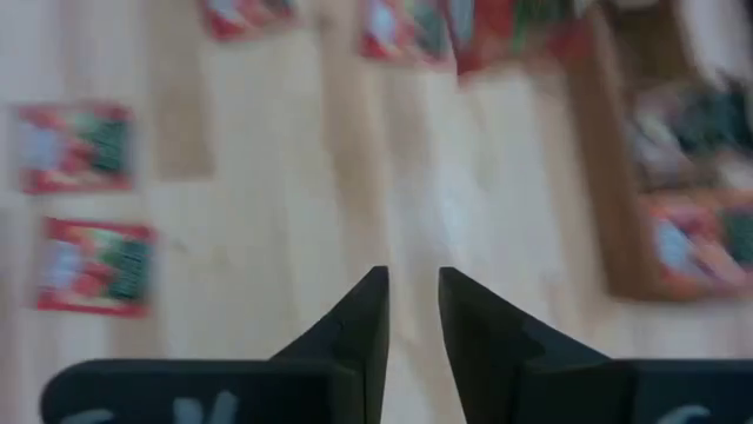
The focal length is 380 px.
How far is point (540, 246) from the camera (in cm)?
30.9
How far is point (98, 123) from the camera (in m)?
0.28
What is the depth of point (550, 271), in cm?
30.7
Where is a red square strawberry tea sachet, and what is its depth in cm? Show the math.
Position in the image: (95, 269)
Opposite edges: (41, 263), (150, 272)
Span in the image = sqrt((150 - 41)^2 + (272 - 263)^2) = 109 px
True span ≈ 7.6 cm
Distance from the camera = focal length * true span / span in the image = 380 * 7.6 / 109 = 26.5 cm
